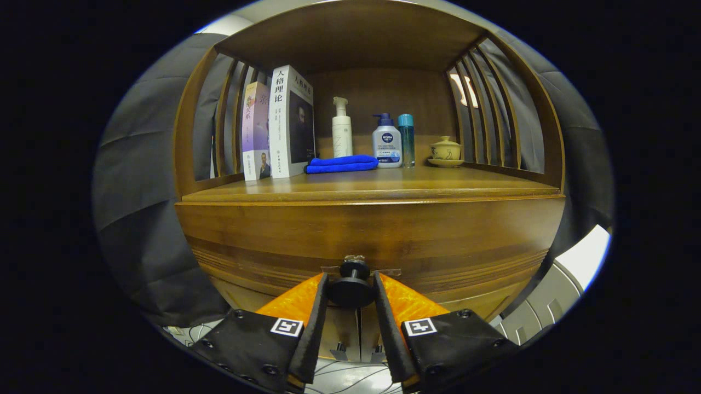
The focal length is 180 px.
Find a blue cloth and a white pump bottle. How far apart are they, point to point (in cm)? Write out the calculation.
Blue cloth: pixel (351, 163), depth ≈ 32.8 cm
White pump bottle: pixel (342, 134), depth ≈ 36.0 cm
Difference across the image ≈ 8.7 cm
Depth difference = 36.0 − 32.8 = 3.2 cm
Total distance = √(difference across the image² + depth difference²) = √(8.7² + 3.2²) = 9.3 cm
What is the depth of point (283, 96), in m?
0.247
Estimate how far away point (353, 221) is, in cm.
14.7
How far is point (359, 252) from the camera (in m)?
0.154
